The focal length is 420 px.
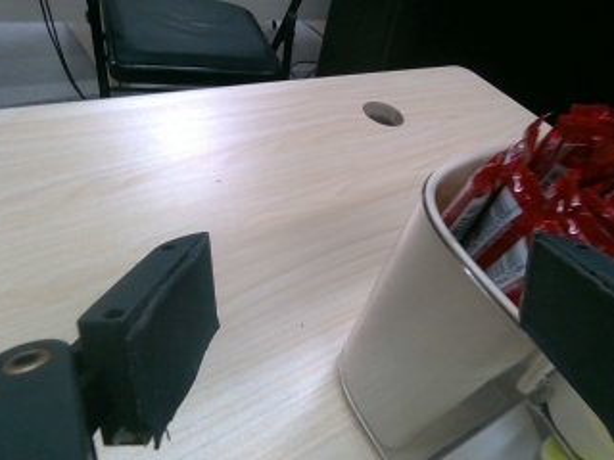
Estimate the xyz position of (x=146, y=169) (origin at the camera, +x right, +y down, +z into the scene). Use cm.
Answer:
(-12.2, -4.6, 32.5)

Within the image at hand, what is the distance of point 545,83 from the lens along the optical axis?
1.020m

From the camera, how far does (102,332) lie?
0.063 m

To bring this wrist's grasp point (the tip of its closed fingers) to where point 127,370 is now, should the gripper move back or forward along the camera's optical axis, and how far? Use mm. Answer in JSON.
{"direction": "back", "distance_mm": 49}

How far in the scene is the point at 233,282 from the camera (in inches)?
10.70

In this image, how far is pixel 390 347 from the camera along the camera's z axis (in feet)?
0.592

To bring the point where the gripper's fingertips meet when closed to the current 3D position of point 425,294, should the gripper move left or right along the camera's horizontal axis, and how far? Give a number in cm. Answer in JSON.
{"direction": "right", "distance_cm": 2.8}

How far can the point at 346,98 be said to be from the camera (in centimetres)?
47.5

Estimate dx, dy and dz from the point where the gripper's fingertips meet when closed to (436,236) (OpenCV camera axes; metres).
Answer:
(0.028, -0.005, 0.026)

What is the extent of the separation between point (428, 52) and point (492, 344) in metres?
1.416

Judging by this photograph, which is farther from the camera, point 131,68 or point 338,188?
point 131,68

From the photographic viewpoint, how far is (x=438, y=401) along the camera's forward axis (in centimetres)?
16.1

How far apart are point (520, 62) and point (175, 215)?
1.103 metres

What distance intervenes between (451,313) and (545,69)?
112.0 centimetres

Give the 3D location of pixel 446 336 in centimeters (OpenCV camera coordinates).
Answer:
(5.0, 3.8, 14.7)

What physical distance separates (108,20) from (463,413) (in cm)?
111.2

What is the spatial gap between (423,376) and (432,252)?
0.057 metres

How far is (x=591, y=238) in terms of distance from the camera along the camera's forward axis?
5.00 inches

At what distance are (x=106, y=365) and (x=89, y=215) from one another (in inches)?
9.83

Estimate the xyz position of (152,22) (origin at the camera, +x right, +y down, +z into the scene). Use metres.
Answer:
(-0.363, -0.491, 0.997)

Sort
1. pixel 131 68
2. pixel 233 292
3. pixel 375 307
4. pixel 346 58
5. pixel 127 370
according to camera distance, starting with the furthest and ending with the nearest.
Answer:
1. pixel 346 58
2. pixel 131 68
3. pixel 233 292
4. pixel 375 307
5. pixel 127 370

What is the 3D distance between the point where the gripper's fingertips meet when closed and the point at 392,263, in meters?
0.064

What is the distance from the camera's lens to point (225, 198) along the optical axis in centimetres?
32.2

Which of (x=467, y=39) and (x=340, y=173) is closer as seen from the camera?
(x=340, y=173)

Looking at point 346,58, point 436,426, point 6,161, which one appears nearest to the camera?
point 436,426

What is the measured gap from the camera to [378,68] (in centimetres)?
149.7

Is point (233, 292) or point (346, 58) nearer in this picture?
point (233, 292)
